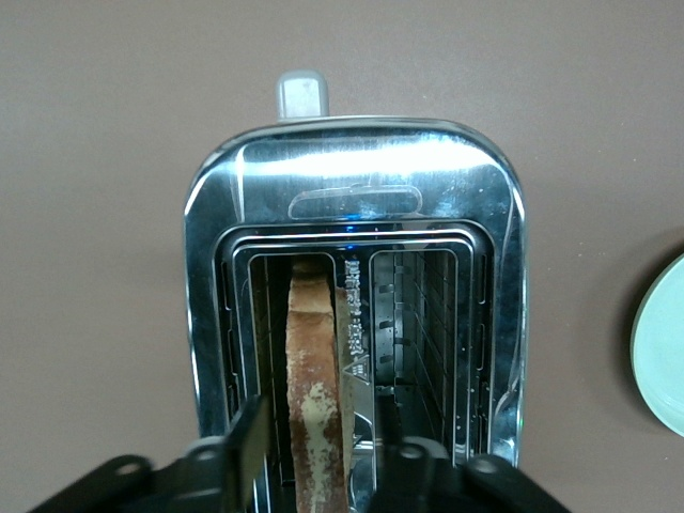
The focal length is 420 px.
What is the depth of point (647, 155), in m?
0.335
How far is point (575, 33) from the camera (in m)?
0.320
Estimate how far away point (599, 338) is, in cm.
36.5
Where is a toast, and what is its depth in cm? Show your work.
Pixel: (312, 395)
Edges: (287, 388), (339, 385)
Apparent span = √((339 − 287)² + (388 − 385)²) = 52 px
Actual span ≈ 1.8 cm
Depth = focal length × actual span ÷ apparent span = 420 × 1.8 ÷ 52 = 14.5 cm
